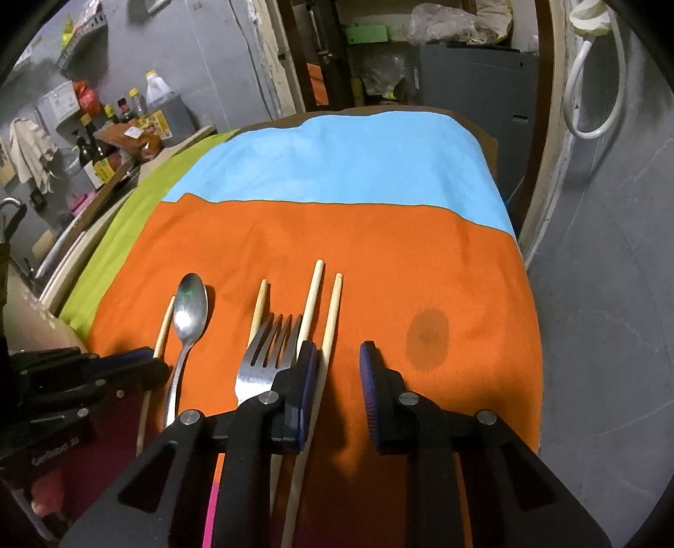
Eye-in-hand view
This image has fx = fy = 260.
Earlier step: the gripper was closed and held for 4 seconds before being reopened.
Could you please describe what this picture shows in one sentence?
A black gripper reaches over a colourful cloth-covered surface holding a spoon, a fork and some pale wooden sticks, with bottles on a cluttered counter to the left and an open doorway behind.
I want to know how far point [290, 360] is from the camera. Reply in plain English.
Looks like 0.115m.
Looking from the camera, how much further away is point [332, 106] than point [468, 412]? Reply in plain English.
Around 1.028m deeper.
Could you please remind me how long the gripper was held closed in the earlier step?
The gripper was held closed for 4 seconds.
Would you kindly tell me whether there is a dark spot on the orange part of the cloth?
Yes, there is.
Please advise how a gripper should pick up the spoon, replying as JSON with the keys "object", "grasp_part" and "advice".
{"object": "spoon", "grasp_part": "handle", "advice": "Close the jaws gently across the narrow handle and lift straight up, taking care not to knock the stick beside it."}
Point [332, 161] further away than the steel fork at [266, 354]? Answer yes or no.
Yes.
